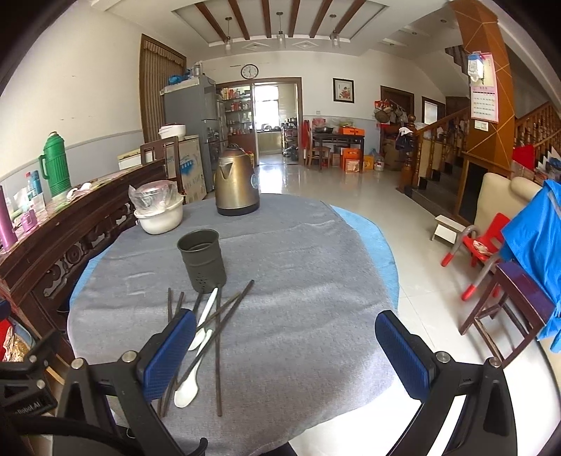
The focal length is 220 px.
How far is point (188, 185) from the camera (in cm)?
219.2
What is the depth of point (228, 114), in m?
3.961
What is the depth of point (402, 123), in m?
3.971
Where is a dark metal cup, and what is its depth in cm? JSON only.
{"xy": [202, 260], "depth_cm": 36.7}
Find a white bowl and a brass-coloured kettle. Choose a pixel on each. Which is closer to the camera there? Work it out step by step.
White bowl: at (160, 218), depth ≈ 59.2 cm
Brass-coloured kettle: at (235, 185), depth ≈ 66.6 cm
Compare the depths: 59.2 < 66.6
Closer to the camera: white bowl
